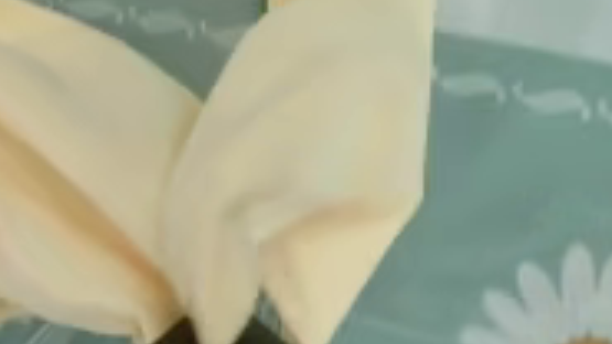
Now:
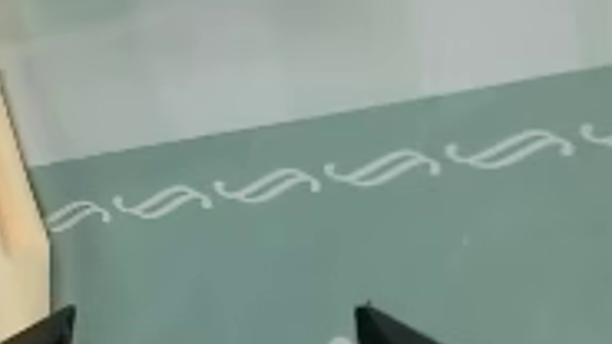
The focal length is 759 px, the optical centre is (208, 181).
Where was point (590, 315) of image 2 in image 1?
out of view
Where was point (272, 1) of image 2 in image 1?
out of view
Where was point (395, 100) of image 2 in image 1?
out of view
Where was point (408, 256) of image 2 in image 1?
out of view
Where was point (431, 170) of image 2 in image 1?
out of view
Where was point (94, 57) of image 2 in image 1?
out of view
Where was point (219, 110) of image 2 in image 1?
out of view
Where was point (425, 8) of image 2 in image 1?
out of view
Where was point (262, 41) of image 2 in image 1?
out of view
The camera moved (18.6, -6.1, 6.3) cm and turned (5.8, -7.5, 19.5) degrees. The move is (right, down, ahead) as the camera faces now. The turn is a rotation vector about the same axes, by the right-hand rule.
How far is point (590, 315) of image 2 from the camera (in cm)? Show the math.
Same point in image 1: out of view, so can't triangulate
Depth ≈ 22.6 cm
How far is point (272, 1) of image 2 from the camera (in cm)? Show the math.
Same point in image 1: out of view, so can't triangulate
Depth ≈ 22.2 cm
